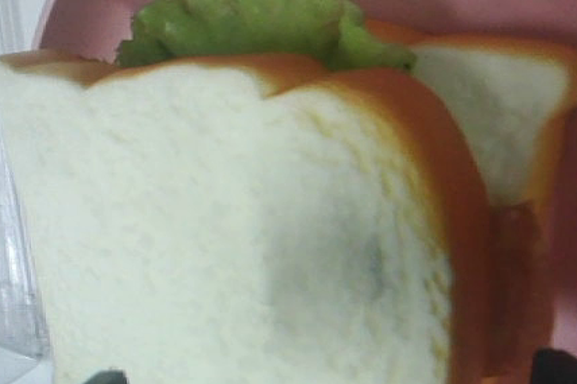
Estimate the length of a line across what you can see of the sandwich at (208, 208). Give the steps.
Physical size ~ 13.9 cm
Edges: (14, 177), (545, 264)
Apparent size = sqrt((545 - 14)**2 + (264 - 177)**2) = 538 px
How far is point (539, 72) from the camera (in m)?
0.140
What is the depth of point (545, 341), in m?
0.159
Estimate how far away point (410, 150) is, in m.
0.126
